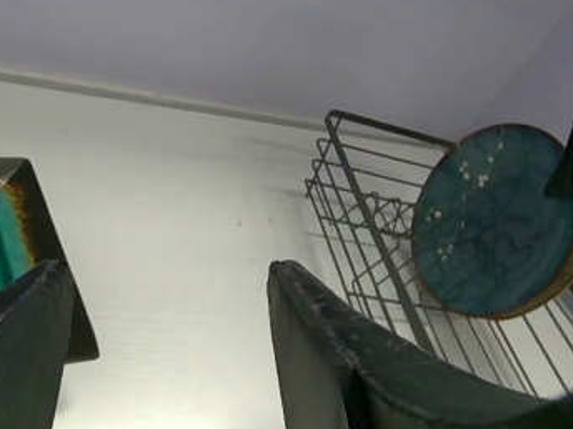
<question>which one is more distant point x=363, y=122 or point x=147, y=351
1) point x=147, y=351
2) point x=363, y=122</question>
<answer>2</answer>
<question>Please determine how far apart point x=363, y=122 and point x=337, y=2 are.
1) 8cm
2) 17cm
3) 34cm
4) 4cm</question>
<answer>2</answer>
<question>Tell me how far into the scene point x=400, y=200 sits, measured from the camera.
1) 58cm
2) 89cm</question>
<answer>2</answer>
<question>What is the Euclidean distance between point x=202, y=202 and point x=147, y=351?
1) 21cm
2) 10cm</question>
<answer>1</answer>
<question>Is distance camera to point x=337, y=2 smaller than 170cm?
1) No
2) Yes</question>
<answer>2</answer>
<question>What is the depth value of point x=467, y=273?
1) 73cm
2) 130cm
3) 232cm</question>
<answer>1</answer>
